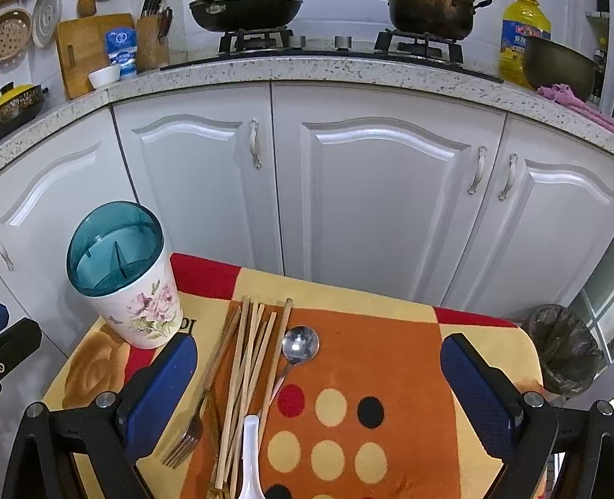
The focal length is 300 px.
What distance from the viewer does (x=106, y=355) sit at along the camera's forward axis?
0.29m

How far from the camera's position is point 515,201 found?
1.652ft

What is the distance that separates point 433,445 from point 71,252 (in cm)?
42.6

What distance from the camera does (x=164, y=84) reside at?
1.632ft

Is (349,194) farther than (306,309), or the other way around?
(349,194)

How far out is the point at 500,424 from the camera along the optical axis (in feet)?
0.19

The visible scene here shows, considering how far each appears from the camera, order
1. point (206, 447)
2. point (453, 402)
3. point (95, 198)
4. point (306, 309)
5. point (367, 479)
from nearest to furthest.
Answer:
point (367, 479), point (206, 447), point (453, 402), point (306, 309), point (95, 198)

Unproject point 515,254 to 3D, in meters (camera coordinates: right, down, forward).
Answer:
(0.500, 0.010, 0.583)

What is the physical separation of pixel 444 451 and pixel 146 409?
0.27 m

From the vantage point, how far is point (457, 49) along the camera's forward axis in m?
0.57

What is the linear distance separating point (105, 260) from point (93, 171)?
1.499 feet

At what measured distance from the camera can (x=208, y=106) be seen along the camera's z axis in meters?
0.54

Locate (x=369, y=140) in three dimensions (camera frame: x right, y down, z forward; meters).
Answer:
(0.117, -0.204, 0.519)

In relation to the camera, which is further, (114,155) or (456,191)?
(114,155)

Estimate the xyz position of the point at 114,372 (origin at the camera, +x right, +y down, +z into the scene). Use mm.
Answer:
(-234, 147, 278)

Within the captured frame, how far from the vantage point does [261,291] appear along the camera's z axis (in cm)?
38.1

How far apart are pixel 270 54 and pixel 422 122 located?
32.7cm

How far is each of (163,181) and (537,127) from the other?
87.2cm

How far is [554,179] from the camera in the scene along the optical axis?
44.0 centimetres

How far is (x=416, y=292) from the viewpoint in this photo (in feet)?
2.44

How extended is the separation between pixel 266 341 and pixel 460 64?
0.78 metres

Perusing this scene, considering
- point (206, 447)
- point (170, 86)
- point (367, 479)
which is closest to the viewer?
point (367, 479)
